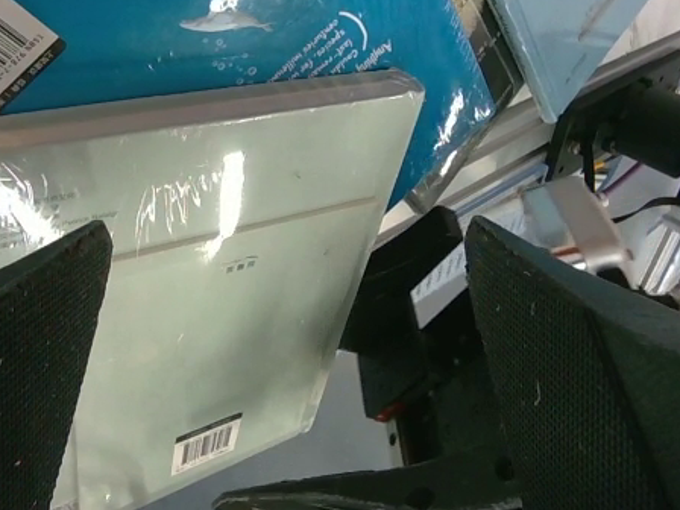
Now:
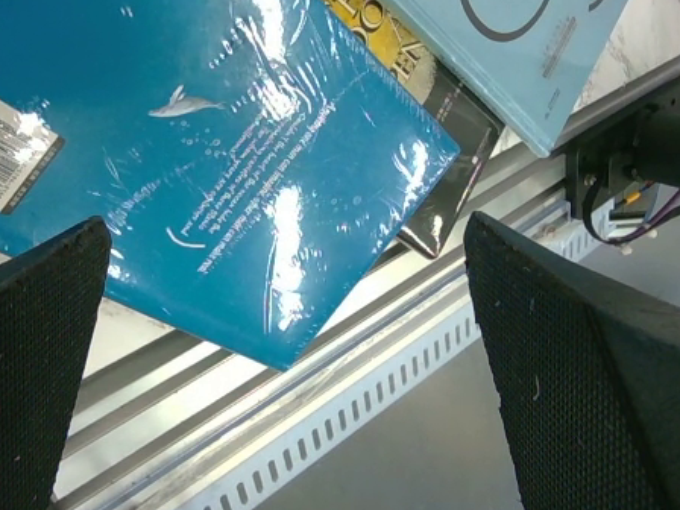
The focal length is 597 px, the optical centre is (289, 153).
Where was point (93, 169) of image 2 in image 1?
[96, 86]
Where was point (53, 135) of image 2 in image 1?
[52, 35]
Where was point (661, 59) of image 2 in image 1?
[661, 33]
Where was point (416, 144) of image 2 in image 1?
[457, 99]
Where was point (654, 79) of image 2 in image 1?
[651, 53]
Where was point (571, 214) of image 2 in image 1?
[546, 178]
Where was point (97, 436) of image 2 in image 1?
hidden
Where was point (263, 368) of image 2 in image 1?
hidden
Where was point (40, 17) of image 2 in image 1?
out of view
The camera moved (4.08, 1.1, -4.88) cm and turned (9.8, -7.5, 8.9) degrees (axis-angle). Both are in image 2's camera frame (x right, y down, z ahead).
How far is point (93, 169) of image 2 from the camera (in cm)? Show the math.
Same point in image 1: (96, 86)
Lens distortion: small
Without the rotation = (96, 86) rotated by (-9.8, 7.5, -8.9) degrees = (179, 212)
Parallax in x = 179 - 93 = 86 px
Pixels from centre = 179 - 289 = -110 px
Depth = (focal length * move right - pixels from centre * move ahead) / parallax = (597 * 4.08 - (-110) * (-4.88)) / 86 = (2435.76 - 536.8) / 86 = 1898.96 / 86 = 22.1 cm
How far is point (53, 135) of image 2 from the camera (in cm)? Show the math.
Same point in image 1: (52, 35)
Lens distortion: small
Without the rotation = (52, 35) rotated by (-9.8, 7.5, -8.9) degrees = (134, 171)
Parallax in x = 134 - 53 = 81 px
Pixels from centre = 134 - 289 = -155 px
Depth = (focal length * move right - pixels from centre * move ahead) / parallax = (597 * 4.08 - (-155) * (-4.88)) / 81 = (2435.76 - 756.4) / 81 = 1679.36 / 81 = 20.7 cm
